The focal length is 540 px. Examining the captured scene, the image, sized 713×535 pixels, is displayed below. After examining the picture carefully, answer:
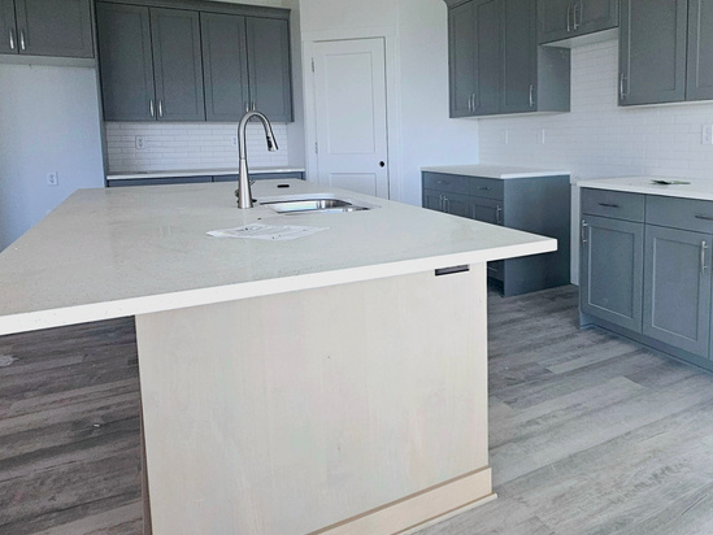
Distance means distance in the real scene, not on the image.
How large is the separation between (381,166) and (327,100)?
0.77 metres

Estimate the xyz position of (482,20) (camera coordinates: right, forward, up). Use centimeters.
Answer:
(103, 406, 203)

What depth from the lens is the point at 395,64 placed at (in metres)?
4.50

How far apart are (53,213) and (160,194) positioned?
618 mm

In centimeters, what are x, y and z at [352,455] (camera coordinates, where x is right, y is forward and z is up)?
(1, 159, -50)

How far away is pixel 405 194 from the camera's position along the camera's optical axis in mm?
4820

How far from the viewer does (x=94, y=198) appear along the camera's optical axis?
117 inches

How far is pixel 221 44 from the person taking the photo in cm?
502

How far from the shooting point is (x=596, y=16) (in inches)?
115

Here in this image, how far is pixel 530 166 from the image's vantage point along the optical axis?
4211 mm

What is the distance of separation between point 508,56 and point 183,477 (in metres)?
3.54

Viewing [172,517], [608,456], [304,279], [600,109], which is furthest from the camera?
[600,109]

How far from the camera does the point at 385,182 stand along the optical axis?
4.84 metres

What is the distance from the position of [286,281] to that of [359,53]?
398cm

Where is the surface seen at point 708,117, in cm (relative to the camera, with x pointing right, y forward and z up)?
(197, 265, 84)

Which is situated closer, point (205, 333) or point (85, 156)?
point (205, 333)

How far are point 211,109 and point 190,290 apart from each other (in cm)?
443

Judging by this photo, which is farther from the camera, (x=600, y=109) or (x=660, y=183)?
(x=600, y=109)

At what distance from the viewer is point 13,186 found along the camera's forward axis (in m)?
5.13

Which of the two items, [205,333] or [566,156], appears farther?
[566,156]

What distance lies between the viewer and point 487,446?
6.26ft

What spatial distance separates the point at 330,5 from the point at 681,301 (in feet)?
12.4

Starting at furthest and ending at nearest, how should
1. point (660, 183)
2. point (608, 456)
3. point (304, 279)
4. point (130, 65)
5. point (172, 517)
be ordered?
1. point (130, 65)
2. point (660, 183)
3. point (608, 456)
4. point (172, 517)
5. point (304, 279)
